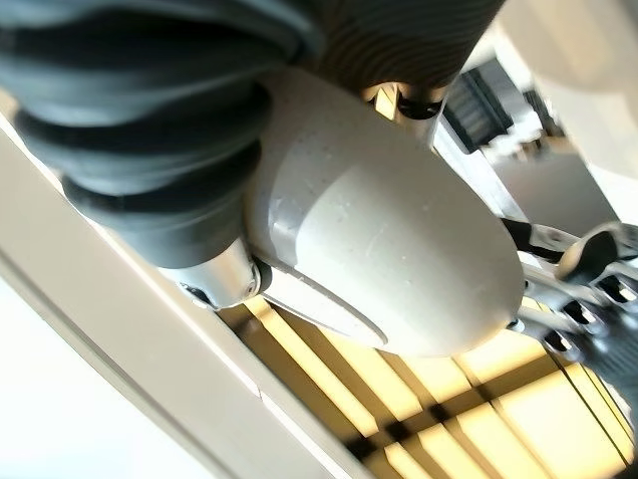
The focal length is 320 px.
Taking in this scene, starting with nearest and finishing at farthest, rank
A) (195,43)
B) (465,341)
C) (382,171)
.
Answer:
(195,43)
(382,171)
(465,341)

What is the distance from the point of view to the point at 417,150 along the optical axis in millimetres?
81

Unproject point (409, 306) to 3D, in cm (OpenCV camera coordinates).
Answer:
(2.7, 2.0, 9.4)

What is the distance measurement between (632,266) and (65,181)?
211 mm

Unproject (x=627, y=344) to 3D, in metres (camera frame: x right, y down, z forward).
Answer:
(0.153, 0.052, 0.160)

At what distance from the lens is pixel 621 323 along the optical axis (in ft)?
0.521

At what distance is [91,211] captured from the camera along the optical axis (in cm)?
6.5

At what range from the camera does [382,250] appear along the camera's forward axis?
3.22 inches

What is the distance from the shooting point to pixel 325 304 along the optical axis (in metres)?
0.097

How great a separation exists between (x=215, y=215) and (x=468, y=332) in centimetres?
8.4

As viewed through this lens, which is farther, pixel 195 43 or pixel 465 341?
pixel 465 341

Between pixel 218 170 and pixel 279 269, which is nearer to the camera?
pixel 218 170

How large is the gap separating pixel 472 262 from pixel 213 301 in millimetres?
79

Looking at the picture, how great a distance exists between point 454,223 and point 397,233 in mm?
18

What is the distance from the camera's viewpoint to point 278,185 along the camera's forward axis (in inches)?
3.12

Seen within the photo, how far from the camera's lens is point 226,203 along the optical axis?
0.070 m

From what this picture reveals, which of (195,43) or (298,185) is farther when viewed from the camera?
(298,185)

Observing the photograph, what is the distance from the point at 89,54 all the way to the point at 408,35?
65 millimetres

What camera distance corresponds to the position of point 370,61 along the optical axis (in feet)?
0.269

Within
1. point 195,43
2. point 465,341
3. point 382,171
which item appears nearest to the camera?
point 195,43

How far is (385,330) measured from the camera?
0.320ft

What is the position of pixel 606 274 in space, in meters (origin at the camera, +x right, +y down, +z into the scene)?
(0.132, 0.016, 0.151)

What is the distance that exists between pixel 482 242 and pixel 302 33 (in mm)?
74
